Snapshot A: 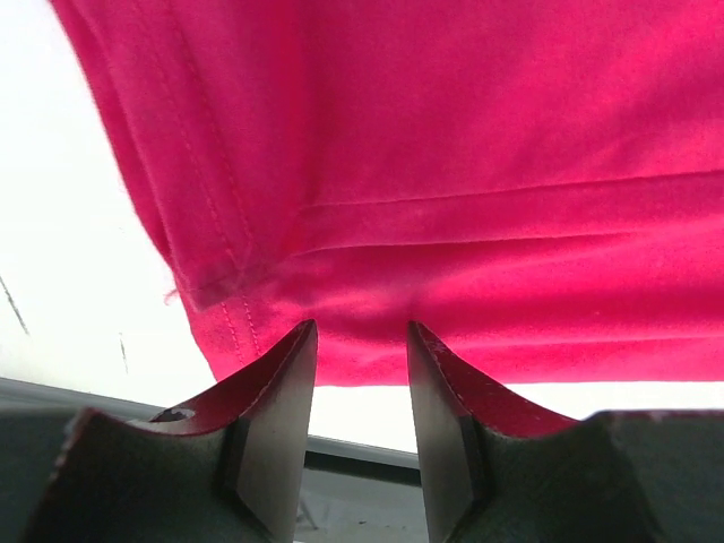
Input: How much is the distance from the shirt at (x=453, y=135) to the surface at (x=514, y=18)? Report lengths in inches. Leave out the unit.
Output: 1.0
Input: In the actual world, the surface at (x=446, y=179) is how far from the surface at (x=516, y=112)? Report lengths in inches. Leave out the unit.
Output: 0.9
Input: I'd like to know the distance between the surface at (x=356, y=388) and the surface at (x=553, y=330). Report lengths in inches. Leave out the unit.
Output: 3.6
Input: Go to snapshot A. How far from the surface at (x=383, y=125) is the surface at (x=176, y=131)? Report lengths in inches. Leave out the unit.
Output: 1.8
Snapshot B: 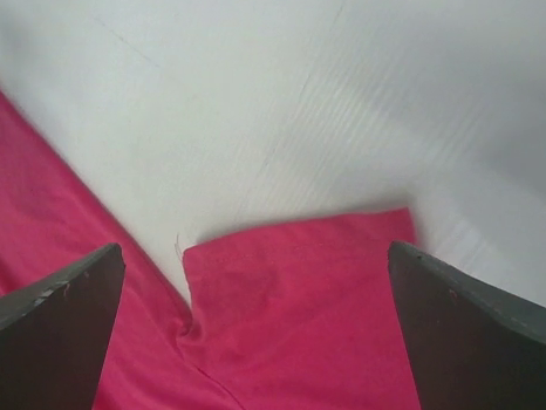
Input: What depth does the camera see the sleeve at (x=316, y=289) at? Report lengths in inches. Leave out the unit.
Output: 9.5
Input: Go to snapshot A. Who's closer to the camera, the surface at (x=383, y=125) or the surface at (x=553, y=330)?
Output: surface at (x=383, y=125)
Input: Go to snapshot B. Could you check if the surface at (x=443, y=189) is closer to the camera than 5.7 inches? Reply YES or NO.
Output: NO
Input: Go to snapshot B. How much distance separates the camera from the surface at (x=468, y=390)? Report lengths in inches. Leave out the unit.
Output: 3.8
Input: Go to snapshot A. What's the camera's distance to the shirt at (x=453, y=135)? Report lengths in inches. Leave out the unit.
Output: 4.1
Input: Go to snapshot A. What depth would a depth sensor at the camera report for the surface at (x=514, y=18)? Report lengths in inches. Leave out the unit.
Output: 3.4
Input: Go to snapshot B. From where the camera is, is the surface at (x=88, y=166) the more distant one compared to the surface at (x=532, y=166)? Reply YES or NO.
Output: YES
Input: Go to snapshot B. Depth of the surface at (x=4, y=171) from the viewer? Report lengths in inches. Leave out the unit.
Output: 17.4
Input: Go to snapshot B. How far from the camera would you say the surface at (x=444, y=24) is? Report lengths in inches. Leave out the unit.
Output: 7.7
